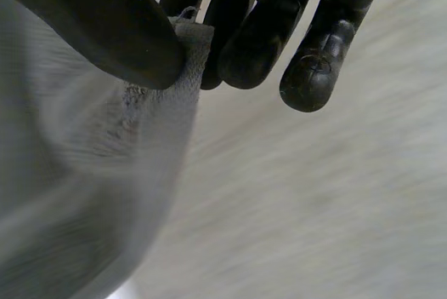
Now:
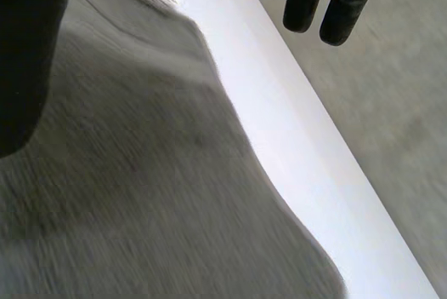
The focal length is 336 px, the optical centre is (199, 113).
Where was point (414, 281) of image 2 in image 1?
out of view
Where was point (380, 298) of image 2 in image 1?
out of view
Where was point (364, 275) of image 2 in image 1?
out of view
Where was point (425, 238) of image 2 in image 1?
[139, 296]
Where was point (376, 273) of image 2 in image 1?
out of view
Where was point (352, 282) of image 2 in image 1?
out of view
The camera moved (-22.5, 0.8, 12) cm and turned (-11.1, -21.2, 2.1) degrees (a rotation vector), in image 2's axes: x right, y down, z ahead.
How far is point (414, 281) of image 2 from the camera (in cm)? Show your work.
In image 1: out of view, so can't triangulate
Depth by eye ~ 47.8 cm
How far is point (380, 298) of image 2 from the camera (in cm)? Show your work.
In image 1: out of view, so can't triangulate
Depth by eye ~ 38.0 cm
